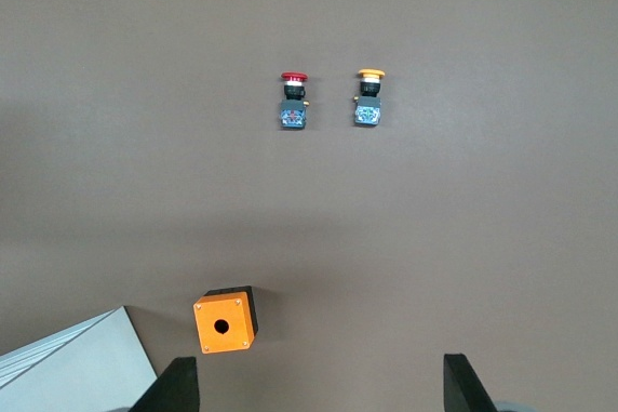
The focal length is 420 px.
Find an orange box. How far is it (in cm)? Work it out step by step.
Location: (224, 314)
Edge pixels: (196, 323), (255, 316)
Apparent span = √((255 - 196)² + (323 - 316)²) = 59 px
True span ≈ 8.5 cm
Distance = focal length · true span / apparent span = 420 · 8.5 / 59 = 60.5 cm
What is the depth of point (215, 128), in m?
0.63
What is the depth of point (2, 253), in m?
0.66
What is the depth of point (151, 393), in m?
0.12
